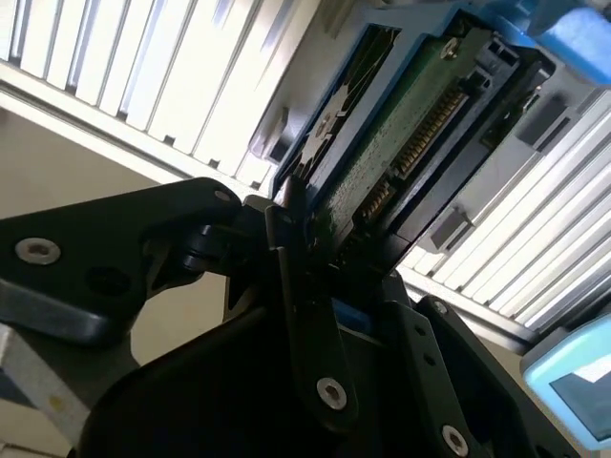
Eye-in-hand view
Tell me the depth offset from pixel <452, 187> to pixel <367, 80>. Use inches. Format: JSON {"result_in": 1.8}
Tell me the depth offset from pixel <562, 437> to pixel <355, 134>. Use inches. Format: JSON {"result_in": 1.8}
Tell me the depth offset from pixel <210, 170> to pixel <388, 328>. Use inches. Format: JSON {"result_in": -9.2}
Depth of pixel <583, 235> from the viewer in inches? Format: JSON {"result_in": 14.1}
